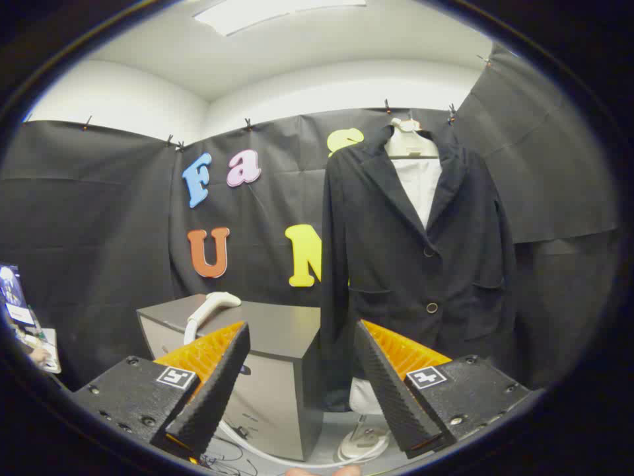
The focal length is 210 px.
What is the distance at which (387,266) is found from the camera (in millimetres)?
393

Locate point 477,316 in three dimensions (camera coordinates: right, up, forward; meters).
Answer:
(0.341, -0.184, 0.317)

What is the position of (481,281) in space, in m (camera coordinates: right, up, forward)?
(0.341, -0.099, 0.331)

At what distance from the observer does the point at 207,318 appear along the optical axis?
19.11 inches

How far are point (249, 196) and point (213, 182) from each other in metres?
0.279

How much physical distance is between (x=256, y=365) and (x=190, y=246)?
98.9cm

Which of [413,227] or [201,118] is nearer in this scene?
[413,227]

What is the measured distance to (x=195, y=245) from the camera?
1.058 meters

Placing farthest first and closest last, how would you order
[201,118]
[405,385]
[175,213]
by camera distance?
[201,118], [175,213], [405,385]

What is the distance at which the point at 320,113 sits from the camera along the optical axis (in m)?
0.976

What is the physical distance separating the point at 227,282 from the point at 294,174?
0.707 m

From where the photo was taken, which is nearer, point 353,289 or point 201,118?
point 353,289

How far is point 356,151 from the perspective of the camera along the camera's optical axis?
0.470 meters

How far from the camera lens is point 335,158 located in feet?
1.632

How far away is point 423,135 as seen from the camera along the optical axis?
45.1cm

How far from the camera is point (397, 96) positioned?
0.901 m

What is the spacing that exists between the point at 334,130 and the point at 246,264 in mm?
890

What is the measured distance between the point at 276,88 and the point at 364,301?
5.492ft

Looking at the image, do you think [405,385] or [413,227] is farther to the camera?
[413,227]

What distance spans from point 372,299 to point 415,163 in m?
0.354

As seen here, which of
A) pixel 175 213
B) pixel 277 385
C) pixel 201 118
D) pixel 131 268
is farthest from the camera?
pixel 201 118

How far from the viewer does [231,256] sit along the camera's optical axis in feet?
3.324

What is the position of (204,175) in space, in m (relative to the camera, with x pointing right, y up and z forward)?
(-0.654, 0.426, 1.073)
